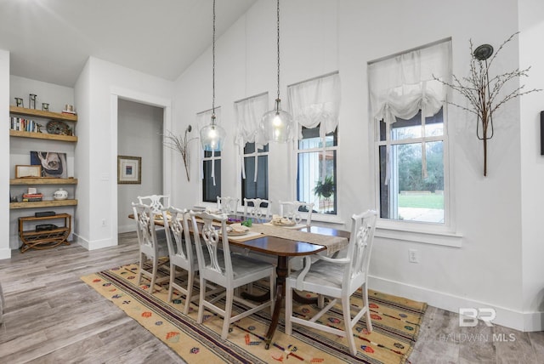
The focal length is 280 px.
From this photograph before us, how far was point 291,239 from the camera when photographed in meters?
2.36

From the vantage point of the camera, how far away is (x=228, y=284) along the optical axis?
2.16 m

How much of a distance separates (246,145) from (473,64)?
3126 millimetres

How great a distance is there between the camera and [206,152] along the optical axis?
5402mm

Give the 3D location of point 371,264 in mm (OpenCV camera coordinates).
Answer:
(1117, 934, 3152)

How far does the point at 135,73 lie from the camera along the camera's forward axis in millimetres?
5336

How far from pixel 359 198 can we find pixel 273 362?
6.33ft

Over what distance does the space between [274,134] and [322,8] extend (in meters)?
1.95

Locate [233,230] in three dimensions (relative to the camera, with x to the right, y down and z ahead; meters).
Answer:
(-0.34, 0.43, 2.46)

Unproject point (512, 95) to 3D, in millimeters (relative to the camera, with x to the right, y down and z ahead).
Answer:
(2000, -716, 2320)

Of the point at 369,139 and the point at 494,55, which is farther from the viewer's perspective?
the point at 369,139

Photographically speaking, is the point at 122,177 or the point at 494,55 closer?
the point at 494,55

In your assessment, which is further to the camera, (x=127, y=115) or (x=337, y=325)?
(x=127, y=115)

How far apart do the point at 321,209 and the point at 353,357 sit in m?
1.96

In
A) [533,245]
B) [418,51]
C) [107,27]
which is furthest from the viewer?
[107,27]

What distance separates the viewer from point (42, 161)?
16.8 ft

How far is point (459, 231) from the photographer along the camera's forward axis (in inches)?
102

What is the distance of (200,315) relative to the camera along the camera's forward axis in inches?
94.1

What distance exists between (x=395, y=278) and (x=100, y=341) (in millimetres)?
2747

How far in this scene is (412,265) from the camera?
2.84 m

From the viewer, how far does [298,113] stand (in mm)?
3787

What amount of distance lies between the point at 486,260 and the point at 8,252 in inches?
245

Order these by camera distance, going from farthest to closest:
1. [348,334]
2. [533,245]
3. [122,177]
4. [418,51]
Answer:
[122,177] → [418,51] → [533,245] → [348,334]
